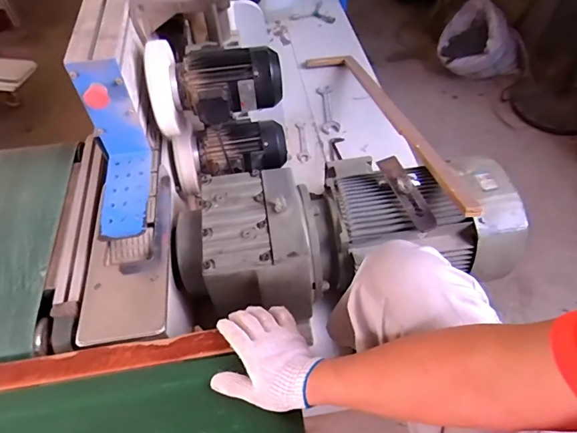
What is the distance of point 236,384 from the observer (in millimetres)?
575

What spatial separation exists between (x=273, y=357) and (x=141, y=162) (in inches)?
18.05

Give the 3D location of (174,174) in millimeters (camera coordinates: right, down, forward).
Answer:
(-251, -92, 941)

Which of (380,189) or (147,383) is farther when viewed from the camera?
(380,189)

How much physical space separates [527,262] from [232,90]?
1560mm

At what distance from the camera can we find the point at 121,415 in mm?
575

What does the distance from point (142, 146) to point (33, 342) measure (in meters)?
0.38

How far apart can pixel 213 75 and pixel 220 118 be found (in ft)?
0.29

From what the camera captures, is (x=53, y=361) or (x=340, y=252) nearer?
(x=53, y=361)

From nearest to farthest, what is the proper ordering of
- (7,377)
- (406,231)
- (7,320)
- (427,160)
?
1. (7,377)
2. (7,320)
3. (406,231)
4. (427,160)

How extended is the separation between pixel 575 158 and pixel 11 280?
2.51 metres

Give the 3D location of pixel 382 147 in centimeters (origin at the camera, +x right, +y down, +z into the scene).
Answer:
(30.9, -22.6, 139.4)

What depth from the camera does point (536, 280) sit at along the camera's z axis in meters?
1.78

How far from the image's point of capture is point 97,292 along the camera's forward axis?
2.308 feet

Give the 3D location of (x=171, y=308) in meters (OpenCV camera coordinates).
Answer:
(-0.224, 0.176, 0.816)

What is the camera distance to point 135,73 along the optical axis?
80.4 cm

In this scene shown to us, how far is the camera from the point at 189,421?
57.2 cm

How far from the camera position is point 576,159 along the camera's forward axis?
7.274ft

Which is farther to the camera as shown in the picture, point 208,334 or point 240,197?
point 240,197

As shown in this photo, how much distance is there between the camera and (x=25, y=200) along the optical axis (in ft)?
2.70

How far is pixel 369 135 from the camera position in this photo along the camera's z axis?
1411 millimetres

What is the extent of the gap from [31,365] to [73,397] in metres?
0.09

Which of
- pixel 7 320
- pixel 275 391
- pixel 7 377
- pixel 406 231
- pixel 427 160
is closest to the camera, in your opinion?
pixel 275 391
